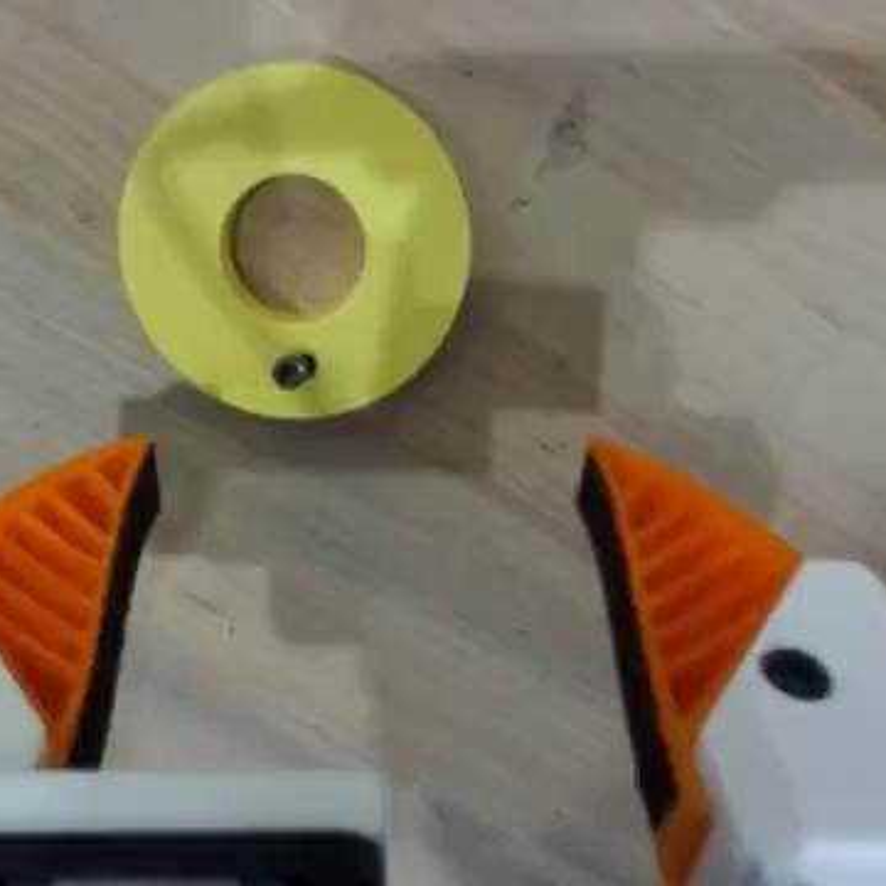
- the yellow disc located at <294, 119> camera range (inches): 8.8
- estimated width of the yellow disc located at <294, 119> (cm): 9.0
